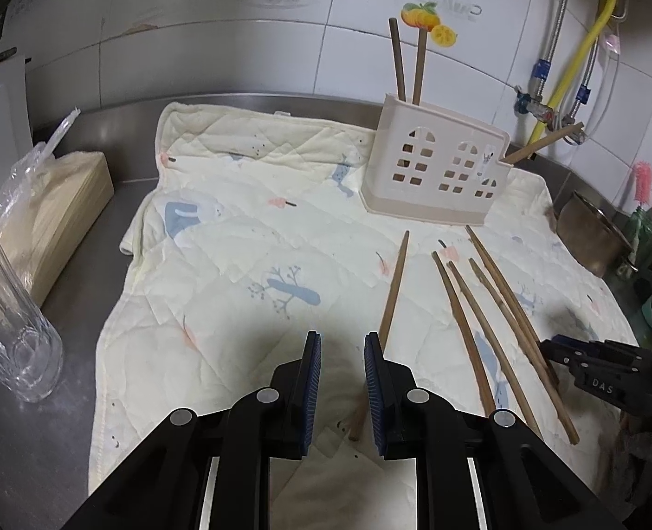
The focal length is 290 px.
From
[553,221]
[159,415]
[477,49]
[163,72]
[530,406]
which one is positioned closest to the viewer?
[159,415]

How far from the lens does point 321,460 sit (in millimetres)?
142

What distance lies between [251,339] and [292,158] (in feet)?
0.860

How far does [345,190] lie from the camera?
0.374m

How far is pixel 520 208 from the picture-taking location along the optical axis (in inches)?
18.42

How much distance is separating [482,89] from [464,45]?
0.090 meters

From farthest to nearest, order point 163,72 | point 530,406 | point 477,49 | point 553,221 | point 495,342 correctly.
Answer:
point 553,221 → point 477,49 → point 163,72 → point 495,342 → point 530,406

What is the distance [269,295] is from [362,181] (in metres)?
0.224

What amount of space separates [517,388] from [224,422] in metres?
0.230

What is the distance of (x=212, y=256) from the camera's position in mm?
249

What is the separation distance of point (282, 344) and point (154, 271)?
0.133 metres

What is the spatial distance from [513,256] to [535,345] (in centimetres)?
15.7

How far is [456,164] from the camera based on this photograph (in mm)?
302

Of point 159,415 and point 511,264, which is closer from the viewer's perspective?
point 159,415

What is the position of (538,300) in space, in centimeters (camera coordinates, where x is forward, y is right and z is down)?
(27.7, 25.8, 4.2)

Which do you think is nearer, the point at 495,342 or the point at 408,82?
the point at 495,342

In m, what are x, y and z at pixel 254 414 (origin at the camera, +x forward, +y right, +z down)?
(0.069, -0.020, 0.041)

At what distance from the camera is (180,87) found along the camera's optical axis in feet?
0.997

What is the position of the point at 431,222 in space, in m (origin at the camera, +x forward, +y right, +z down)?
(0.355, 0.138, -0.056)

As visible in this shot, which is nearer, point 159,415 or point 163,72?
point 159,415

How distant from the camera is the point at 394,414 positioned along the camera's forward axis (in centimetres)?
7.3

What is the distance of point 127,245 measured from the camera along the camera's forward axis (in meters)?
0.221

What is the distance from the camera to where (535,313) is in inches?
10.21
